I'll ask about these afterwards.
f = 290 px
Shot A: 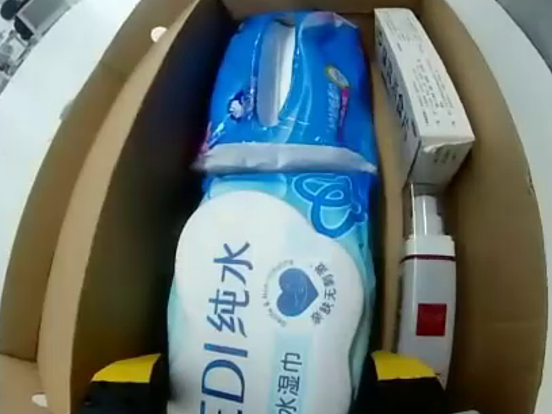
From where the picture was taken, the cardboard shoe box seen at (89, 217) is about 100 mm away.
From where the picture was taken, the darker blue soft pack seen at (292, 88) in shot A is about 133 mm away.
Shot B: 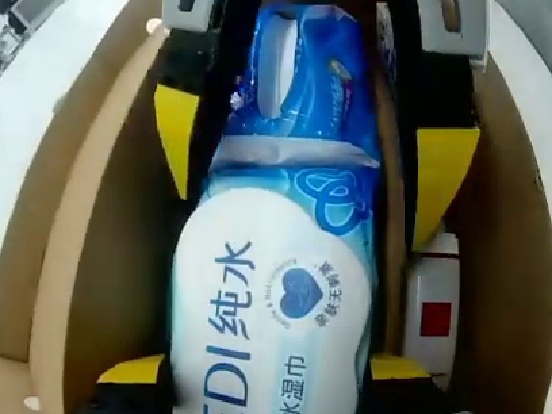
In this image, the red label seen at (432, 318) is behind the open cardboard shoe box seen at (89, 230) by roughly 23 mm.
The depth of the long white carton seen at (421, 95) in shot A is 117 mm.
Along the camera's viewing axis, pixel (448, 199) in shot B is 82 mm out.
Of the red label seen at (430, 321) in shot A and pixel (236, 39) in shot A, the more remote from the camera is pixel (236, 39) in shot A.
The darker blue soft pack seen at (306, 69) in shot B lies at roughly 128 mm from the camera.
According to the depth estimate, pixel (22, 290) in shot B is 149 mm from the camera.
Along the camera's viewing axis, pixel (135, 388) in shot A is 70 mm out.
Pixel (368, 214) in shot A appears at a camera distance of 118 mm.
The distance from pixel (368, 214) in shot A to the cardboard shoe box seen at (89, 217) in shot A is 117 mm.
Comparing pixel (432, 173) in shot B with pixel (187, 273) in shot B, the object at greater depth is pixel (187, 273) in shot B.
